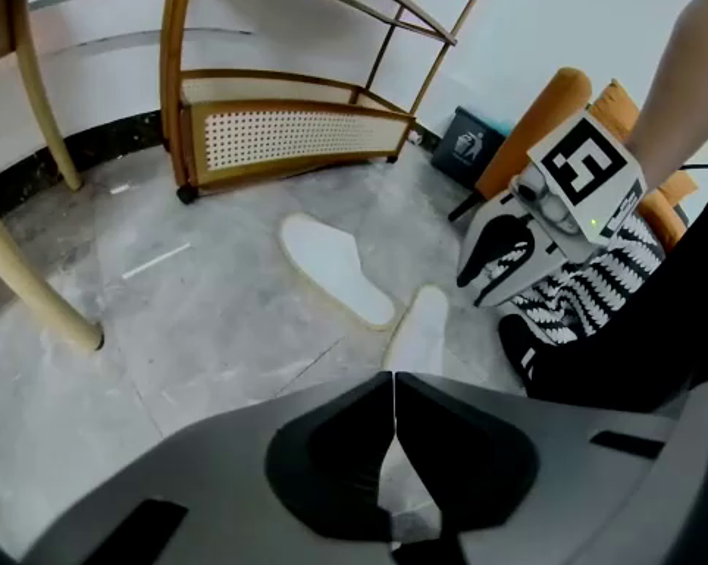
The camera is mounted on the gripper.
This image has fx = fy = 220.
depth from camera for the cane panel seen at (288, 129)
I need it in millimeters.
Answer: 387 mm
depth from camera for the spot at (503, 185)
I need it in millimeters.
Answer: 433 mm
depth from camera for the spot at (337, 103)
I need it in millimeters.
Answer: 397 mm
depth from camera for the spot at (483, 163)
I need it in millimeters.
Answer: 768 mm
depth from camera for the spot at (218, 358)
I need it in millimeters.
Answer: 267 mm
depth from camera for the spot at (538, 169)
I need it in millimeters.
Answer: 127 mm
